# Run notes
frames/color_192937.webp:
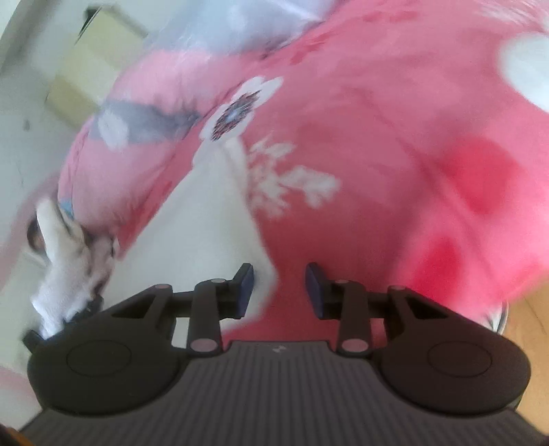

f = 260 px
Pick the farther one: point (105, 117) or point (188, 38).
point (105, 117)
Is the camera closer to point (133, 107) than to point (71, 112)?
yes
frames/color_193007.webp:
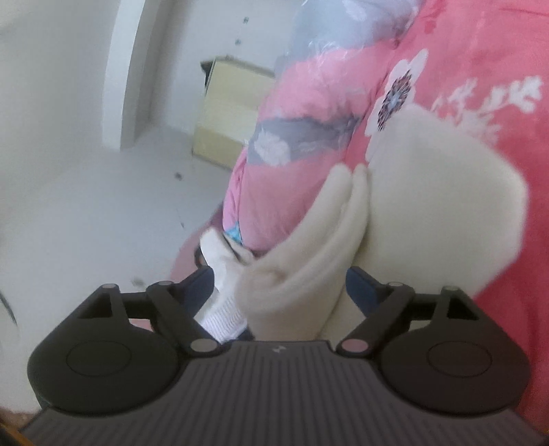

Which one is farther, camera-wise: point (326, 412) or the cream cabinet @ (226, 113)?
cream cabinet @ (226, 113)
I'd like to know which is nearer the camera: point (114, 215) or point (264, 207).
point (264, 207)
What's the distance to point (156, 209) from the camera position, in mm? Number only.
1938
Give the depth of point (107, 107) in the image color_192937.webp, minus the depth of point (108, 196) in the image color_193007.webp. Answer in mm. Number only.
-1327
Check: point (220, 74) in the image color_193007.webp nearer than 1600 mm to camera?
no
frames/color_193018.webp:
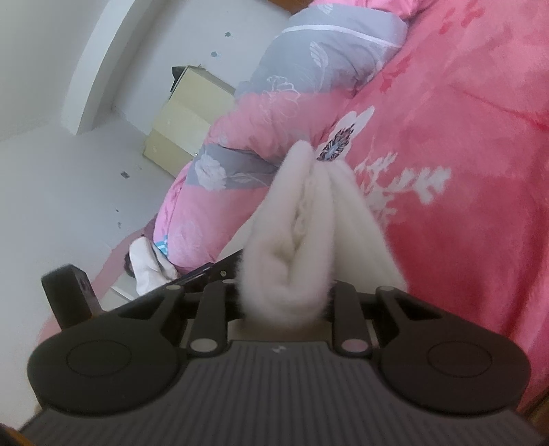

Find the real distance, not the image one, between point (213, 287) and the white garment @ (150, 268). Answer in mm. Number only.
787
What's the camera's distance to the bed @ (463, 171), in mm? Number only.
115
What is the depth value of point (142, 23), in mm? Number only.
1914
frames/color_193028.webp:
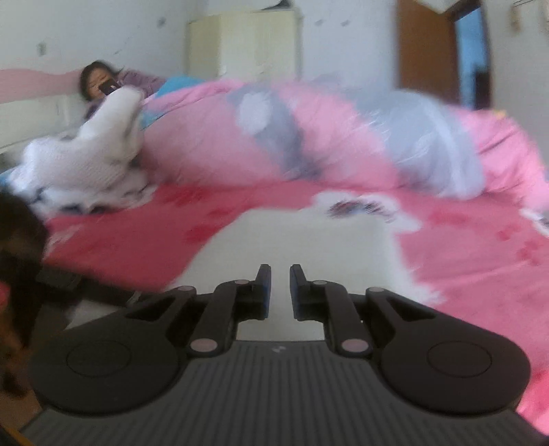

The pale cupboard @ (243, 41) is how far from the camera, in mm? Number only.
2086
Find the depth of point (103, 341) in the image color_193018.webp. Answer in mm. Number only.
48
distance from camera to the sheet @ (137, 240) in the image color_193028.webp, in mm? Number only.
380
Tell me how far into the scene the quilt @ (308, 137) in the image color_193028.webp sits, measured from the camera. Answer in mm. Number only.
587
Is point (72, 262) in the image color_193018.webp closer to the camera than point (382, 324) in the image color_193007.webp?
no
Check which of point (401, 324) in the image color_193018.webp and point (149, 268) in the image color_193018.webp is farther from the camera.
point (149, 268) in the image color_193018.webp
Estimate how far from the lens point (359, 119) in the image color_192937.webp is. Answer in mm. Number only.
194
